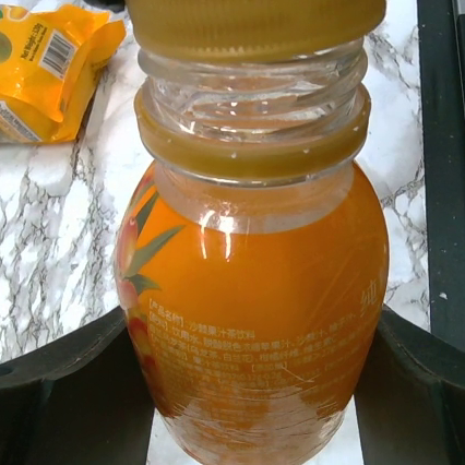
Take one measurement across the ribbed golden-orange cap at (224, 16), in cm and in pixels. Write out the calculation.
Actual size ≈ 3.4 cm
Opposite edges: (131, 16), (382, 16)
Apparent size = 382 − 131 = 251 px
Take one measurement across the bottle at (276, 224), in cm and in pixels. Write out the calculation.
Actual size ≈ 5.2 cm
Opposite edges: (122, 224), (383, 224)
Apparent size = 383 − 122 = 261 px
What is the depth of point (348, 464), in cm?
25.6
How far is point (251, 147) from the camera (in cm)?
6.0
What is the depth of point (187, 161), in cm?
6.3
